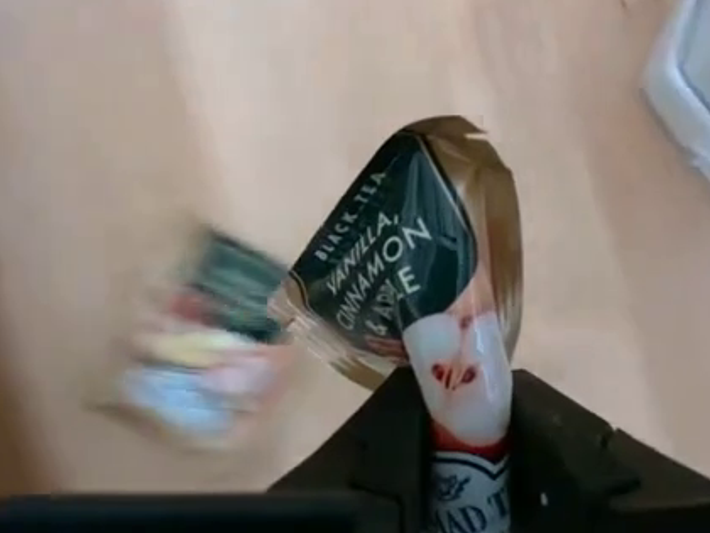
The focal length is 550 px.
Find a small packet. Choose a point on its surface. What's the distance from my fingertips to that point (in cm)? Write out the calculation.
Where the fingertips would meet: at (459, 380), depth ≈ 10.9 cm
Small packet: at (202, 379), depth ≈ 19.2 cm
Forward = object depth - fingertip depth = 19.2 - 10.9 = 8.3 cm
Right of the fingertips ≈ -8.2 cm
Down from the fingertips ≈ 1.4 cm
Distance = √(forward² + right² + down²) = √(8.3² + (-8.2)² + 1.4²) = 11.8 cm
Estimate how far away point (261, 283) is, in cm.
19.7
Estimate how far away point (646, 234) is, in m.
0.21
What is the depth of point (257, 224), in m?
0.20
